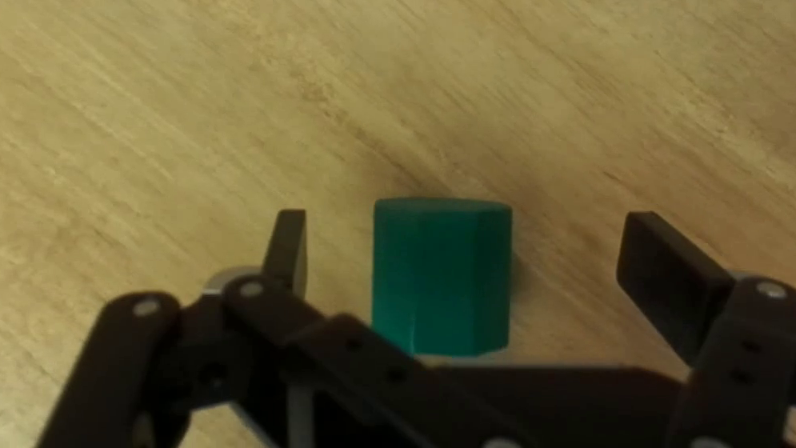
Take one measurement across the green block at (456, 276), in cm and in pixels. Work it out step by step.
Real size ≈ 3.6 cm
Edge pixels: (372, 275), (511, 278)
Size in the image = √((511 - 372)² + (278 - 275)²) = 139 px
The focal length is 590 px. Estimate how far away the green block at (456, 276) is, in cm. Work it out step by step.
Depth = focal length · real size / size in the image = 590 · 3.6 / 139 = 15.3 cm
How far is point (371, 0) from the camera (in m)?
0.185
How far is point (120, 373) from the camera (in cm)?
9.0
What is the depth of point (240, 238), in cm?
19.0
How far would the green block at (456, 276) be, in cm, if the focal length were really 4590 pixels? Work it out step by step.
Depth = focal length · real size / size in the image = 4590 · 3.6 / 139 = 118.9 cm
